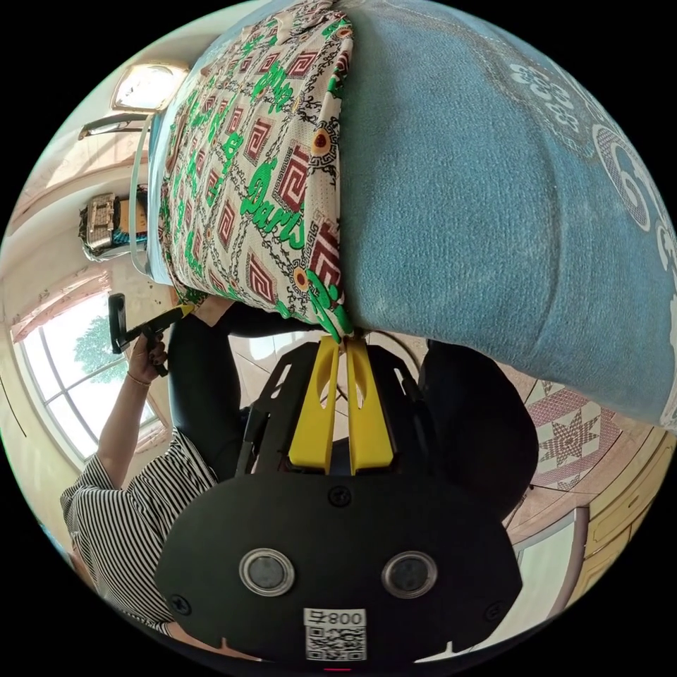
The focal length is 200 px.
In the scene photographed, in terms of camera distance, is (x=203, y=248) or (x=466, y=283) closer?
(x=466, y=283)

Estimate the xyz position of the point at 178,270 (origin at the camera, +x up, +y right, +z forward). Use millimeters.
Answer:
(147, -324, 307)

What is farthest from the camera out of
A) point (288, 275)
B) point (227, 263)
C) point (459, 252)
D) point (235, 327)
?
point (235, 327)

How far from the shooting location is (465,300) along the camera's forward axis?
0.07 m

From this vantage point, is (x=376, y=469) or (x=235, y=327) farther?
(x=235, y=327)

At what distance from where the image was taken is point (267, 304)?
0.18m

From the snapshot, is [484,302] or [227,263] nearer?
[484,302]

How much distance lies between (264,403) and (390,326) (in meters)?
0.08

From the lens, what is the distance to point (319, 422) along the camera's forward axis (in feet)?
0.23

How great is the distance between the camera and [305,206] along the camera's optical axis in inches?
3.40

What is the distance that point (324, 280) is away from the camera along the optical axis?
10.4cm

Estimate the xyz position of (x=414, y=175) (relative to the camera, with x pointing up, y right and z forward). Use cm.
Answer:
(7.3, 3.3, 6.4)

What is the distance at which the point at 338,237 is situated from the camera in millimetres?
94

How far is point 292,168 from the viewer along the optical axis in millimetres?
96

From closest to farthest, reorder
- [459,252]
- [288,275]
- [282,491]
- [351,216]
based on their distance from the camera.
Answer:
[282,491], [459,252], [351,216], [288,275]

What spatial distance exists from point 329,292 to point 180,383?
16.30 inches

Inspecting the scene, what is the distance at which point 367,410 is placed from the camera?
7.5 centimetres

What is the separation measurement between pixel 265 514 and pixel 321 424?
0.04 meters

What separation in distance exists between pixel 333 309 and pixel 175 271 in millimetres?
430

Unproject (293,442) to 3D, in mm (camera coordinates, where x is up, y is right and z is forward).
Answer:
(-35, -16, 64)

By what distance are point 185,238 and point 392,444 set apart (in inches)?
15.67

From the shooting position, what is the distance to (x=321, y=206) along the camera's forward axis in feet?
0.27
